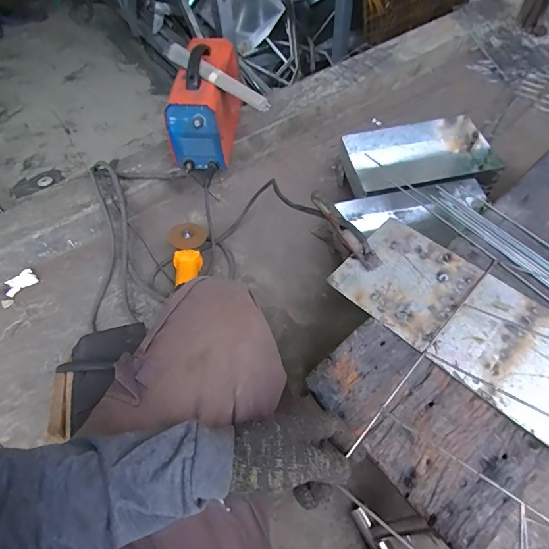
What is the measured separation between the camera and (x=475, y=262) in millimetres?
550

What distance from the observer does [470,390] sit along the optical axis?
1.501 feet

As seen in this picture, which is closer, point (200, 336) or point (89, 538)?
point (89, 538)

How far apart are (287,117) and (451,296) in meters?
0.896

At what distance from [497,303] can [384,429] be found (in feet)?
0.762

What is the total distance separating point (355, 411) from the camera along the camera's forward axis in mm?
456

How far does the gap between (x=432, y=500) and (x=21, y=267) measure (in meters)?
1.097

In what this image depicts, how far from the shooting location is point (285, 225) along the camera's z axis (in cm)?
110.2

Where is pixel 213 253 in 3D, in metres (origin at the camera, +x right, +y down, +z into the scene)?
(-0.169, -0.059, 1.056)

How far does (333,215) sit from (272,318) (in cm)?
42.5

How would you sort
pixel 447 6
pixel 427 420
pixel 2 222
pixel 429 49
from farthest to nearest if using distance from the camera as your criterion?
pixel 447 6 → pixel 429 49 → pixel 2 222 → pixel 427 420

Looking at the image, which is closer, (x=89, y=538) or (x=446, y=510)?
(x=89, y=538)

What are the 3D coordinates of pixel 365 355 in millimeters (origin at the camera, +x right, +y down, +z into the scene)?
(118, 104, 491)

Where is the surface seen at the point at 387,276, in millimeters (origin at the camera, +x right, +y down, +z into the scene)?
(162, 3, 545)

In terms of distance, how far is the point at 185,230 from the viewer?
101.3 cm

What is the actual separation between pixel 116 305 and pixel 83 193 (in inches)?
13.20

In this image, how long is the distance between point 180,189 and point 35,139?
1044mm

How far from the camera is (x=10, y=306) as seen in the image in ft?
3.318

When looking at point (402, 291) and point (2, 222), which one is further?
point (2, 222)

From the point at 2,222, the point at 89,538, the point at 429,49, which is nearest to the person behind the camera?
the point at 89,538

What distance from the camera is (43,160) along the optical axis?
5.587 feet

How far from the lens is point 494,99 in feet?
4.230

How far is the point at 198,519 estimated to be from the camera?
359 mm
